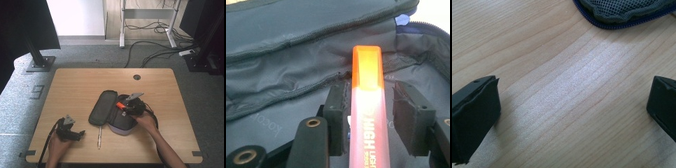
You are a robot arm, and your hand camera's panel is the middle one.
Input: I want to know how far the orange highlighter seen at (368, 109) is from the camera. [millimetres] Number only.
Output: 91
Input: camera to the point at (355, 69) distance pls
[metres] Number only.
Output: 0.111
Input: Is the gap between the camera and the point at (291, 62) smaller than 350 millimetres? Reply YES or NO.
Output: YES
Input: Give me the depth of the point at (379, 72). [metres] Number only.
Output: 0.105
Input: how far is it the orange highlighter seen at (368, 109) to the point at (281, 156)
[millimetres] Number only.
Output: 48
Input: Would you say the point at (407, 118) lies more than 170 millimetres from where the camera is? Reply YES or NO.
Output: NO
